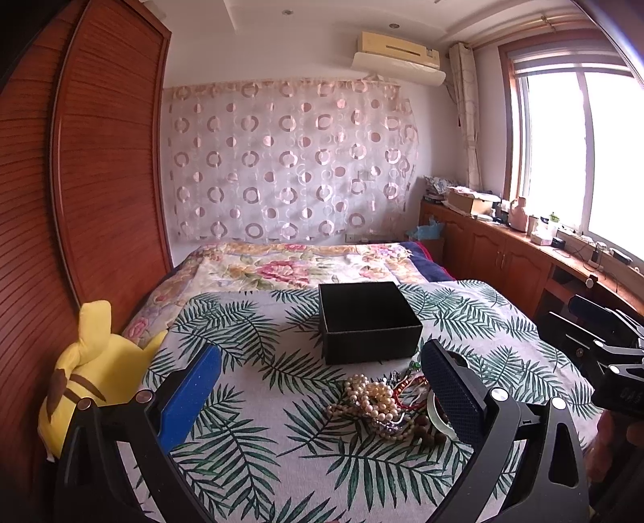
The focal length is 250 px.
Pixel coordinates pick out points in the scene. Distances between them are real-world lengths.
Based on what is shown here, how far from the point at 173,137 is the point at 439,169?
252.4 cm

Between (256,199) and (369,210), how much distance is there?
1015 mm

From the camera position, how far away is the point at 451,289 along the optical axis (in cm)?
49.5

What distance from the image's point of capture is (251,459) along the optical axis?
0.185 m

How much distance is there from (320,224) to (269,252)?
2.888 ft

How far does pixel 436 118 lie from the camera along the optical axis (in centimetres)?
188.0

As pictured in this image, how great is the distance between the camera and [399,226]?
2271 millimetres

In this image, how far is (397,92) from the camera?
1.742 m

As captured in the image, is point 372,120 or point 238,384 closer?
point 238,384

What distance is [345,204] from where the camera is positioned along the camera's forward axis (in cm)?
216.0

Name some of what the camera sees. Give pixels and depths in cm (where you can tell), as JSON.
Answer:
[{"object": "yellow plush toy", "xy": [86, 370]}, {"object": "palm-leaf bedspread", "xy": [248, 435], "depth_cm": 21.2}, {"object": "wooden wardrobe", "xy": [80, 181]}]

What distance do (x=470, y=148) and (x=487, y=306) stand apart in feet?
6.503

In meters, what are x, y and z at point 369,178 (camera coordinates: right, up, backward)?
(0.427, 0.856, -2.069)

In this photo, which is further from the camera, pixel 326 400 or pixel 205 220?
pixel 205 220

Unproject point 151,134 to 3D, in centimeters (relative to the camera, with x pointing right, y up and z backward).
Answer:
(-85.1, 70.2, -87.6)

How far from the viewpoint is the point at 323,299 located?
400mm

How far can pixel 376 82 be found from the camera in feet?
5.544
